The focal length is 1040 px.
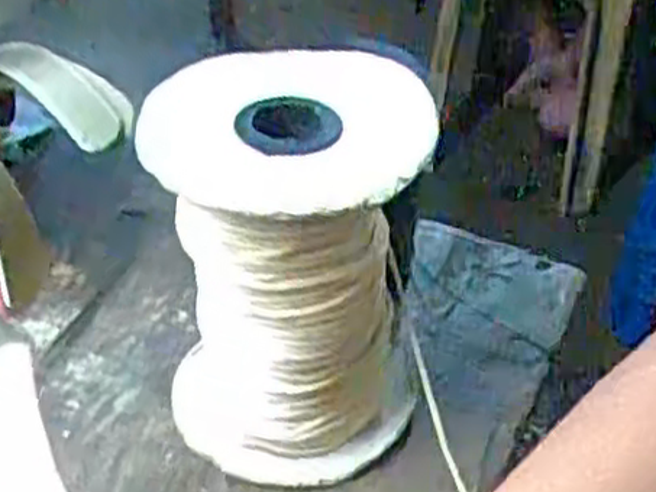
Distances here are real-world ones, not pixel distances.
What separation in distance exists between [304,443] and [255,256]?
9.7 centimetres

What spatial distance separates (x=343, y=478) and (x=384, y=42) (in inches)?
6.66

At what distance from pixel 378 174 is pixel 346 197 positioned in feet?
0.081

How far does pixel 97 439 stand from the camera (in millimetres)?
423

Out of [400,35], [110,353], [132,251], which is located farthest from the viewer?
[132,251]

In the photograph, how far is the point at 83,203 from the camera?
519 mm

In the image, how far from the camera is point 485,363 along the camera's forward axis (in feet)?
1.575

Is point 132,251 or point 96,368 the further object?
point 132,251

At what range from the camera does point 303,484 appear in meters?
0.409

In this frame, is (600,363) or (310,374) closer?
(310,374)

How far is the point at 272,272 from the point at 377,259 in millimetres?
40

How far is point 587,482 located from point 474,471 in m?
0.188

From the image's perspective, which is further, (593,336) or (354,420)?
(593,336)

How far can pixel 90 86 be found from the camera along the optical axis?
0.467 metres

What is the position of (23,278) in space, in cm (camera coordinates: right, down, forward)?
(-14.3, 1.5, 48.9)

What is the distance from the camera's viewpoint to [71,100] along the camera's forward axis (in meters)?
0.456

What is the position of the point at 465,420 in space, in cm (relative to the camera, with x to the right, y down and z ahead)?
(6.5, 8.3, 48.9)

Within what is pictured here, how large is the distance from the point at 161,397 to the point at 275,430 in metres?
0.062

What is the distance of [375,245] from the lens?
379 millimetres

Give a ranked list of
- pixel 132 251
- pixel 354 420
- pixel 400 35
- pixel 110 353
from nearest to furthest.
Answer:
pixel 400 35
pixel 354 420
pixel 110 353
pixel 132 251

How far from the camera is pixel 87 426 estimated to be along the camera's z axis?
430mm

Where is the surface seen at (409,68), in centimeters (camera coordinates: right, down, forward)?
(2.9, -6.4, 37.7)

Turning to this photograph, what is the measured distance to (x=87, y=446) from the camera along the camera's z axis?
16.54 inches
